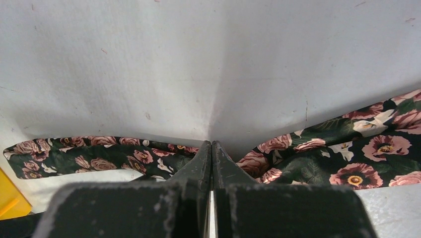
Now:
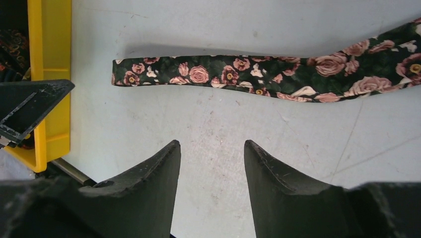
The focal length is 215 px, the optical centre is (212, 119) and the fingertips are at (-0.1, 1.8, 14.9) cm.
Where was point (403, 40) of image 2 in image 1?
[336, 140]
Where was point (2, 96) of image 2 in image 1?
out of view
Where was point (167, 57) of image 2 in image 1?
[56, 151]
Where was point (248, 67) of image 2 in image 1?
[152, 161]
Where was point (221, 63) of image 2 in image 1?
[121, 154]
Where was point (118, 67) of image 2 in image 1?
[11, 163]
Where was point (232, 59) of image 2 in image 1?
[131, 151]
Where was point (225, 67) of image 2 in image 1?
[127, 156]
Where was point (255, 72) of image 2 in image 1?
[162, 167]
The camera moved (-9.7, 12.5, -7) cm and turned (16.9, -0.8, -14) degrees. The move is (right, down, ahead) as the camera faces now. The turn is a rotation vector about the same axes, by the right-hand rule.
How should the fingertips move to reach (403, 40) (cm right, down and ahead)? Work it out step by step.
In image 1: (336, 140)
Lens distortion: small
With the camera's turn undone = (336, 140) rotated by (-16.9, 0.8, 14) degrees = (335, 242)
Parallax in y = 242 − 40 = 202 px
Pixels from centre = 242 − 119 = 123 px
Depth = (focal length × move down − pixels from centre × move ahead) / parallax = (215 × 12.5 − 123 × (-7)) / 202 = (2687.5 − (-861)) / 202 = 3548.5 / 202 = 17.6 cm
Right of the camera ≈ 15.9 cm
Down from the camera ≈ -6.5 cm
Offset = (right, down, depth) − fingertips = (15.9, -6.5, 17.6) − (-0.1, 1.8, 14.9) = (16.0, -8.3, 2.7) cm
Would the fingertips close on that exact spot? no
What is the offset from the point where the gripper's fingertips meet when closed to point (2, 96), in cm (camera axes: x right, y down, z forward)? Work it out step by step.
In image 1: out of view, so can't triangulate
Depth ≈ 22.7 cm
Right of the camera ≈ -22.5 cm
Down from the camera ≈ -2.4 cm
Offset = (right, down, depth) − fingertips = (-22.5, -2.4, 22.7) − (-0.1, 1.8, 14.9) = (-22.4, -4.2, 7.8) cm
Would the fingertips close on that exact spot? no
